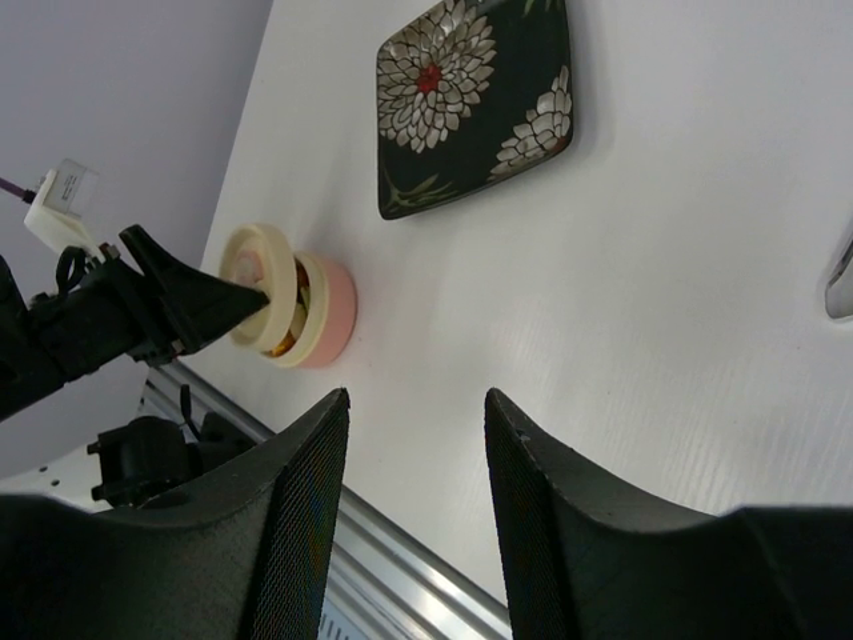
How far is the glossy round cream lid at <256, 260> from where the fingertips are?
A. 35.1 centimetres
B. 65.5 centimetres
A
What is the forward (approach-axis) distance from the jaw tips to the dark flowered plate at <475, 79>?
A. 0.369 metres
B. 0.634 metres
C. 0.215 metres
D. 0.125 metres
A
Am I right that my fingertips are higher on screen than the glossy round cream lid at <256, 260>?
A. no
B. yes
A
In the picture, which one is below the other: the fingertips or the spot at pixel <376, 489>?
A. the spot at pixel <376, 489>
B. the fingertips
A
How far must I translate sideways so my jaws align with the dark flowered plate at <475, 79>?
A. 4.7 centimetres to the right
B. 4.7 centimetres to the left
A
